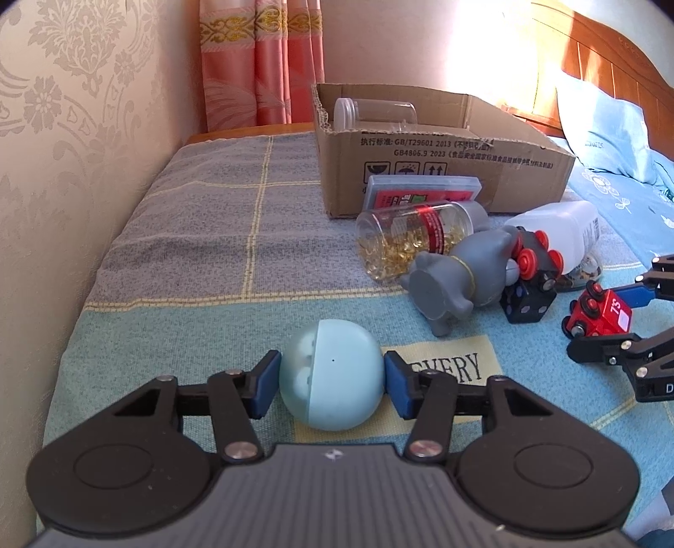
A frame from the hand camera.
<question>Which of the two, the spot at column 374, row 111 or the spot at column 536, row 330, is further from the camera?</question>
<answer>the spot at column 374, row 111</answer>
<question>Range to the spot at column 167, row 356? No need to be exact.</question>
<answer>roughly 16cm</answer>
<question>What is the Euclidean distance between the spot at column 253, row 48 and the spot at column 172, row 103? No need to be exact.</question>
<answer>roughly 17cm</answer>
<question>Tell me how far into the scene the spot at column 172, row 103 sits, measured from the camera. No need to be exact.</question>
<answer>roughly 37cm</answer>
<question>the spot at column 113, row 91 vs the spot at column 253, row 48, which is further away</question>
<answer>the spot at column 253, row 48</answer>
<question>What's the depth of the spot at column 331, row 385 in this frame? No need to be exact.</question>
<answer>roughly 12cm</answer>
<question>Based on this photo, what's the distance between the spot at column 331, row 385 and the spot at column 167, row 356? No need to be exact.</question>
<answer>roughly 10cm</answer>
